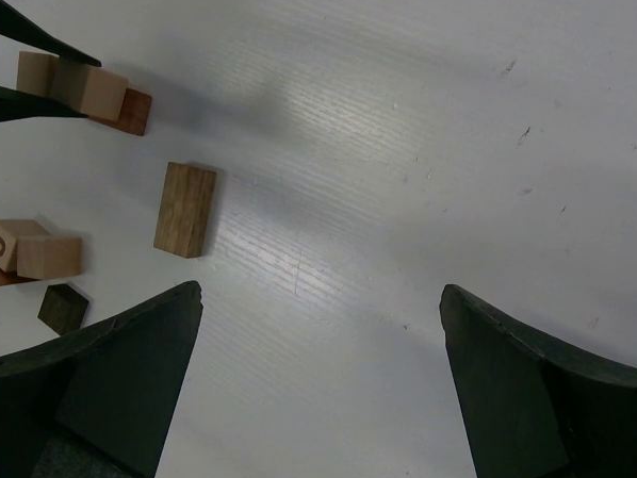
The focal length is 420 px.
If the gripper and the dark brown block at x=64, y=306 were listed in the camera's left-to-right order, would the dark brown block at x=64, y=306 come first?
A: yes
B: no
A: yes
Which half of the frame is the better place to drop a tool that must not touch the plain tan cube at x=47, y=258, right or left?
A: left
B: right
B: right
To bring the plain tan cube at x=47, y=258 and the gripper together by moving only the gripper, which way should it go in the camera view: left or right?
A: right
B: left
B: left
